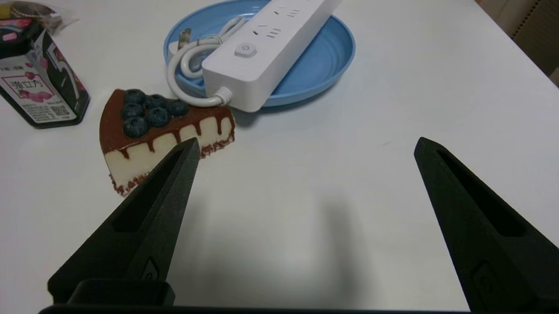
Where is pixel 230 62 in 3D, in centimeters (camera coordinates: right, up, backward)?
(-3.9, 7.2, -21.3)

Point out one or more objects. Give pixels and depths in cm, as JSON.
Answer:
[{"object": "light-blue plate", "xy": [325, 65], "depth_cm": 31.2}, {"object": "long white power strip", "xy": [266, 48], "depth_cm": 22.5}, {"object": "black carton", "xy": [36, 78], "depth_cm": 21.3}]

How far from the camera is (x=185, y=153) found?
0.105 m

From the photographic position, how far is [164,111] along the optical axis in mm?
198

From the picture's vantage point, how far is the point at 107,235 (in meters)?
0.071

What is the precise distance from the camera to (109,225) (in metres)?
0.074

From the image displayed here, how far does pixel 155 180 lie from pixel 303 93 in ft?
0.599

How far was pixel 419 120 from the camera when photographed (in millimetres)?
269

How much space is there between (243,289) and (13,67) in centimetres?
22.6

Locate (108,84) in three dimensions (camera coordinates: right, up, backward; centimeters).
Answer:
(-18.0, 7.7, -29.3)

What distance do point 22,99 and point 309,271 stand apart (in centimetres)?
25.7

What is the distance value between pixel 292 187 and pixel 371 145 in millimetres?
83

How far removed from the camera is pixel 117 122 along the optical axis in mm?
195

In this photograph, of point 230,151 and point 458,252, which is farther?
point 230,151

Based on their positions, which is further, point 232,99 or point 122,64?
point 122,64

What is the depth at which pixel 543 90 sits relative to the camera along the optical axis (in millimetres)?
305

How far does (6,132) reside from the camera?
0.810ft

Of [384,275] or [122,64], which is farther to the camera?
[122,64]
